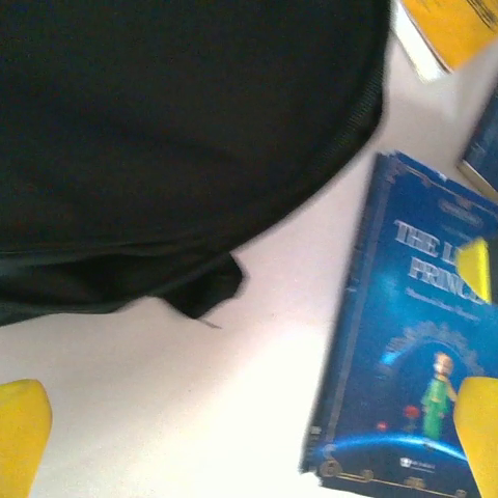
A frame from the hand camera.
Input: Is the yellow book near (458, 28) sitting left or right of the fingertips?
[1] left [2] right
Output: [2]
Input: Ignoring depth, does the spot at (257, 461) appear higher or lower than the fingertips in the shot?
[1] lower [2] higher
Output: [1]
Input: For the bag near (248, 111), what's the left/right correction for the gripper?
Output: Left: 0.1 cm
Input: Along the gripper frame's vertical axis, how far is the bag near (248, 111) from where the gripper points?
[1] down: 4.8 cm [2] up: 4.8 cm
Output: [2]
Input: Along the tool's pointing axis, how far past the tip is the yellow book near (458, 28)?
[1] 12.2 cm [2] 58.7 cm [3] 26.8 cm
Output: [3]
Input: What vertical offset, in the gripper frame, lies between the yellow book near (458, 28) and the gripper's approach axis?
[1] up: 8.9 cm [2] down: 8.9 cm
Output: [1]
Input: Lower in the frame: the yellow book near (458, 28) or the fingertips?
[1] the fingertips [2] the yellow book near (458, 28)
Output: [1]
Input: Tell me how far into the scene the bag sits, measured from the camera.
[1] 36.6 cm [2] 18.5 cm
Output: [2]
